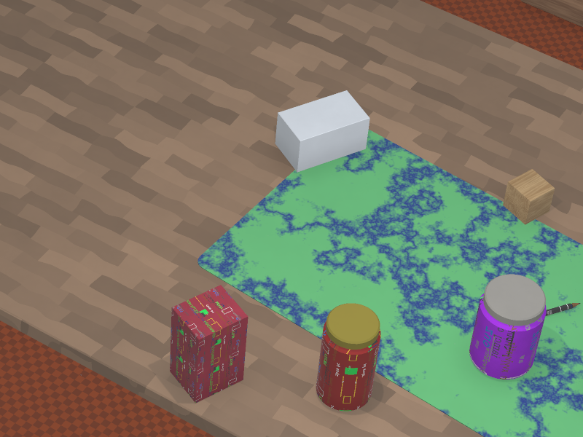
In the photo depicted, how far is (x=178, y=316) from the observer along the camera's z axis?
7.585ft

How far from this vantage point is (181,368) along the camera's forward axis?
2.37 metres

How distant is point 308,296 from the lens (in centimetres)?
252.4

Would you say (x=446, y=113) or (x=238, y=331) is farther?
(x=446, y=113)

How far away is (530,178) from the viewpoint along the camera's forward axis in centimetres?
265.0

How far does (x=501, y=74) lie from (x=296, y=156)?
0.41 meters

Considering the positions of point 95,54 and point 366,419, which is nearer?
point 366,419

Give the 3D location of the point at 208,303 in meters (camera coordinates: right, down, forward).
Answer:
(-0.108, 0.110, 2.329)

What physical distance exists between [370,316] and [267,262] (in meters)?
0.29

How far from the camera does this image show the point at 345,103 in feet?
8.90

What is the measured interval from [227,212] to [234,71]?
312mm

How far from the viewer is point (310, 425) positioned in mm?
2367

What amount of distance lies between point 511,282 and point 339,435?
306mm

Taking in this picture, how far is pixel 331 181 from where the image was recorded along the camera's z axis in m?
2.69

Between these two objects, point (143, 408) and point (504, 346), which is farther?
point (143, 408)

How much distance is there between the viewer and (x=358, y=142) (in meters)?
2.72

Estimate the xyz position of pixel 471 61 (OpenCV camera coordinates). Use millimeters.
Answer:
(291, -253, 2903)
